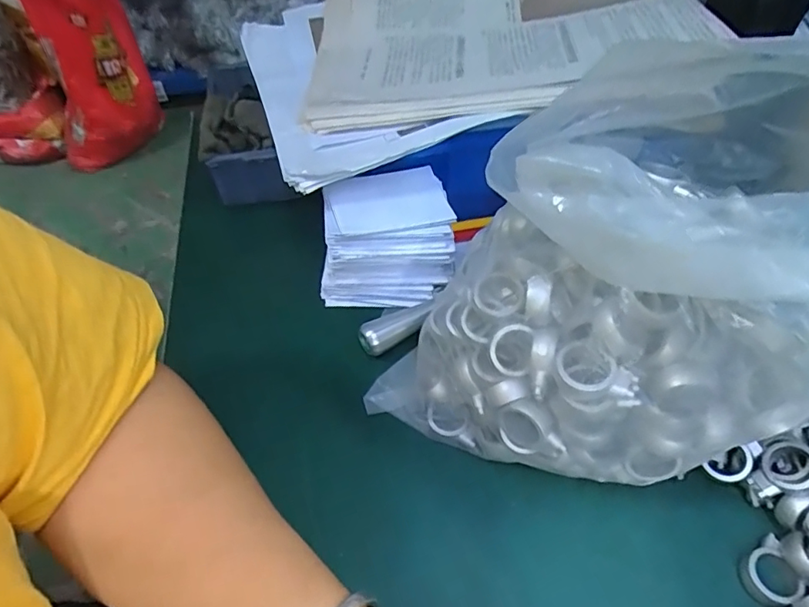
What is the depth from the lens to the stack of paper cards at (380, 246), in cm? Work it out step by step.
Edge pixels: (391, 172), (391, 307)
Real span parallel to the image plane: about 9.4 cm
Span in pixels = 307 - 172 = 135 px
Focal length: about 530 px
Depth = focal length * real span / span in pixels = 530 * 9.4 / 135 = 36.9 cm
